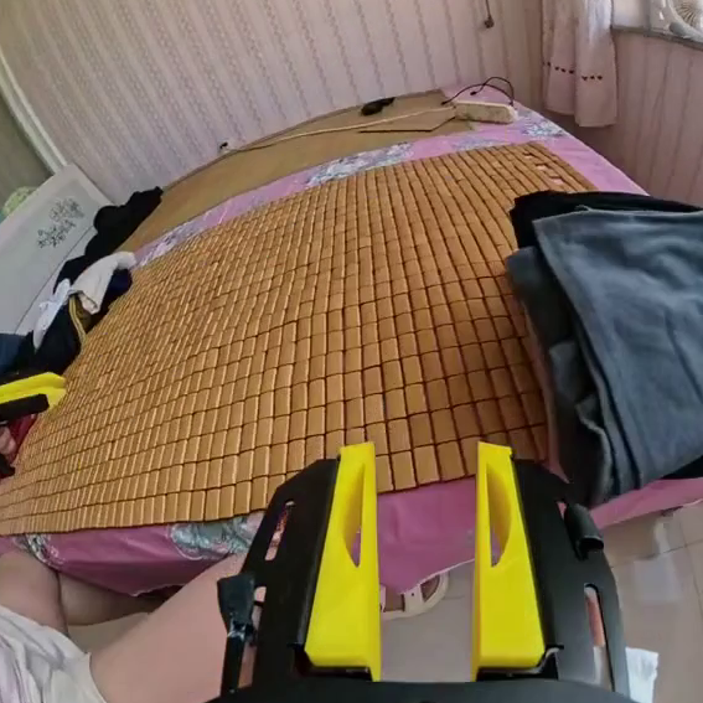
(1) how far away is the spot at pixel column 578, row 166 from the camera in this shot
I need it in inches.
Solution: 22.3 inches.
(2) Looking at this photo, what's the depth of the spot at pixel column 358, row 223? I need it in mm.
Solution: 606 millimeters.
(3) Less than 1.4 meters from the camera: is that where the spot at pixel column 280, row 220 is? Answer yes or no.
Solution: Yes.
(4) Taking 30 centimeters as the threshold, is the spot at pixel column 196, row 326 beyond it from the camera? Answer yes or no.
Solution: Yes.
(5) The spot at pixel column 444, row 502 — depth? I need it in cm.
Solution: 25.5 centimeters.
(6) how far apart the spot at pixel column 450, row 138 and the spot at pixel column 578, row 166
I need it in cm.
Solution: 36.3 centimeters.
